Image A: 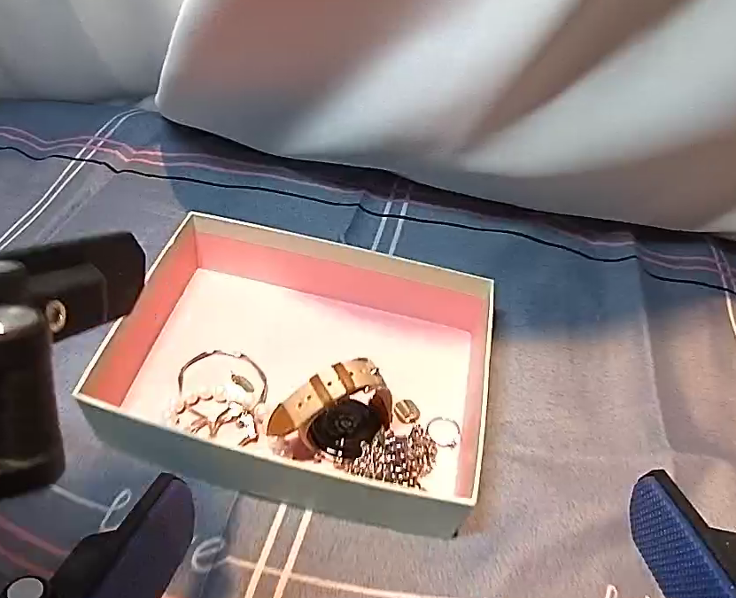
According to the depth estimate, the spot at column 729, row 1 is 9.1 inches from the camera.
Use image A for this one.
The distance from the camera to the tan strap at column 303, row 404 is 10.0 inches.
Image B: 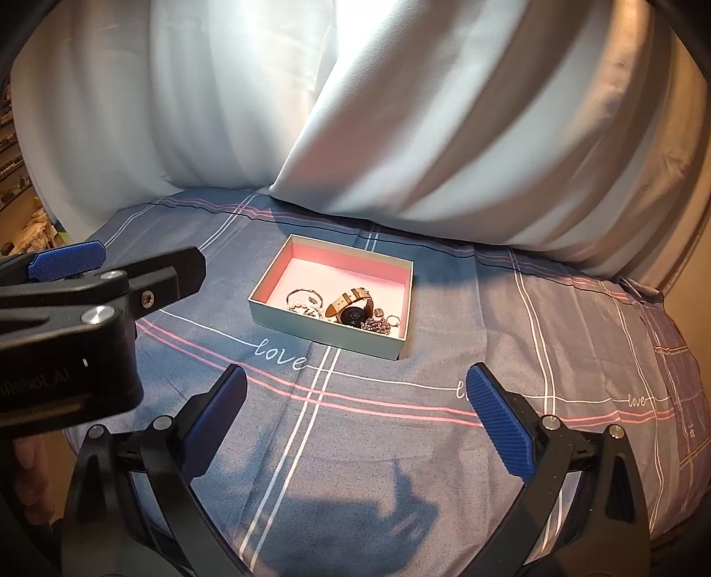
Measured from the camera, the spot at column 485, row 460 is 9.1 inches away.
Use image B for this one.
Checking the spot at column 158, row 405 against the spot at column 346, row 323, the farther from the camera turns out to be the spot at column 346, row 323.
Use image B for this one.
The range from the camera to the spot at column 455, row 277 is 18.1 inches.
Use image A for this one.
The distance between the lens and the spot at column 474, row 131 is 12.8 inches.
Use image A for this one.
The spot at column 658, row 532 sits 3.7 inches from the camera.
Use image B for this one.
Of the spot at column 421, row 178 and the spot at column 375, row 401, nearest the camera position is the spot at column 375, row 401.
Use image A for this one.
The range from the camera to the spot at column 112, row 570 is 3.0 inches.
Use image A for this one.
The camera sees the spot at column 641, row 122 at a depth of 11.8 inches.
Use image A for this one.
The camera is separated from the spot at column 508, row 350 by 13.5 inches.
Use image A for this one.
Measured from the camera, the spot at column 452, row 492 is 10.8 inches away.
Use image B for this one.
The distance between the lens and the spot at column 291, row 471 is 8.5 inches.
